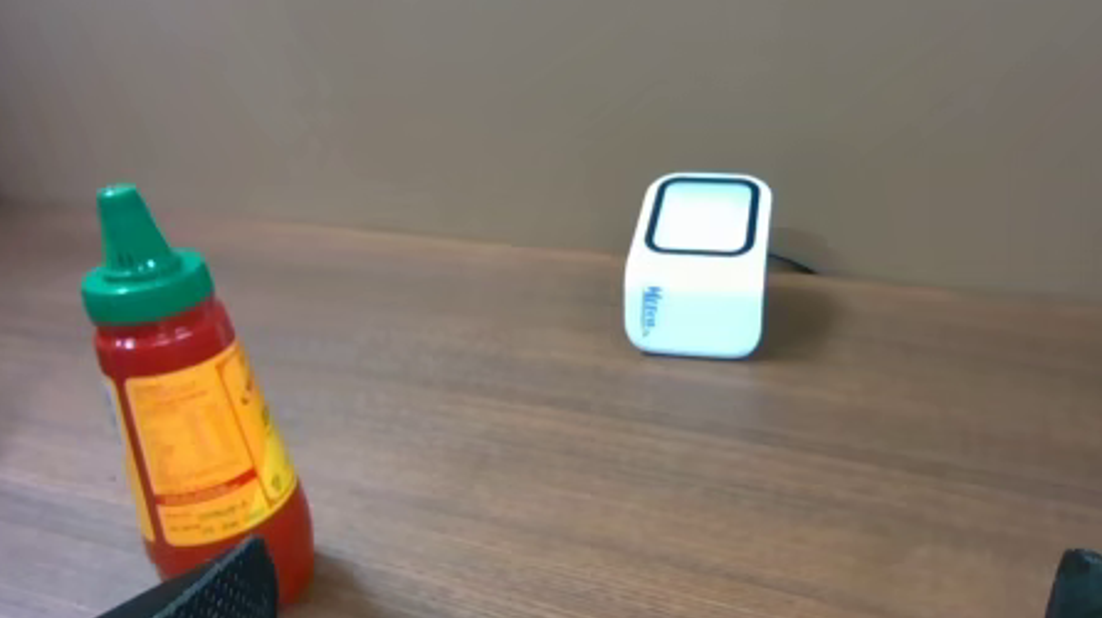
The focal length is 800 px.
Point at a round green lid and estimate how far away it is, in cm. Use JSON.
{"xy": [151, 283], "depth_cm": 27.7}
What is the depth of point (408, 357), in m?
0.542
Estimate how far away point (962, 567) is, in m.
0.353
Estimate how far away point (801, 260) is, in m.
0.645
